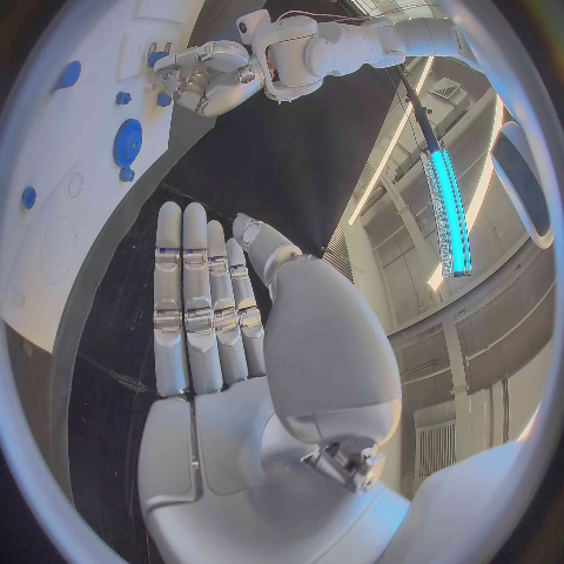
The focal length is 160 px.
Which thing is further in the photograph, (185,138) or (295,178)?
(295,178)

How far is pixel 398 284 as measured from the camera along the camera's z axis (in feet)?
6.75

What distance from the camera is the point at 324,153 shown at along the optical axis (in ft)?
2.98

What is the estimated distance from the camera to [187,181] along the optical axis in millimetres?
776

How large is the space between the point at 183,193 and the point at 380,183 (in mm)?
2832

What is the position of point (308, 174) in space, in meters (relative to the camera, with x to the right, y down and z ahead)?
(0.212, -0.579, 0.964)

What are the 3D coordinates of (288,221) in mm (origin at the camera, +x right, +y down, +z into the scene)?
(83, -348, 1109)

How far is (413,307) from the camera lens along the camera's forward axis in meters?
1.81

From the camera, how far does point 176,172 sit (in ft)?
2.40

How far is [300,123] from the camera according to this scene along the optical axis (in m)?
0.78

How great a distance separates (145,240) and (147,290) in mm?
221

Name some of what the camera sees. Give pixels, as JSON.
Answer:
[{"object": "board", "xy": [52, 225]}]

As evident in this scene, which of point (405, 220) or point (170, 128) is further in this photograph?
point (405, 220)

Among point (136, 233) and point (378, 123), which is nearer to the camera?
point (136, 233)

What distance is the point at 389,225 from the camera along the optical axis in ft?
7.33

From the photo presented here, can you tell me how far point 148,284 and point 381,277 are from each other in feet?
9.47

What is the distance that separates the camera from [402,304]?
1952 millimetres

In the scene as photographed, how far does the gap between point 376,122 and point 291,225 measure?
38.61 inches
